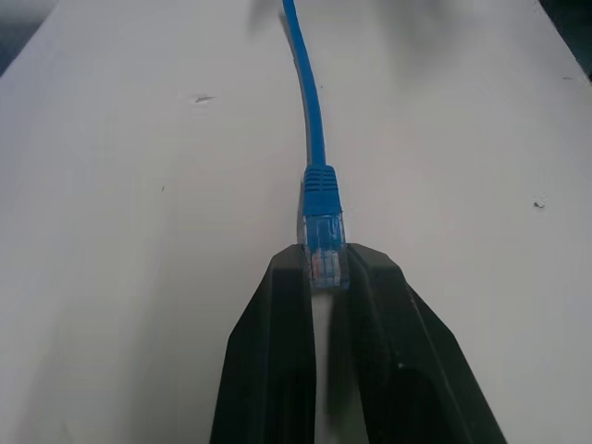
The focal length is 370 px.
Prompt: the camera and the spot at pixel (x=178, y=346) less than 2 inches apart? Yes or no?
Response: No.

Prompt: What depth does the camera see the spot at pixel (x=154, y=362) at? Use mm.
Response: It's roughly 89 millimeters from the lens.

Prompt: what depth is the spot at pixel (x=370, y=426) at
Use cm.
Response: Looks like 7.2 centimeters.

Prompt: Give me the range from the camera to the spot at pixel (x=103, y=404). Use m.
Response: I'd estimate 0.083 meters.

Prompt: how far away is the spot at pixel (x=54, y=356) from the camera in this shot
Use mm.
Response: 88 millimeters, roughly.

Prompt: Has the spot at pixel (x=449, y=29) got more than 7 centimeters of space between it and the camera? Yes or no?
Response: Yes.

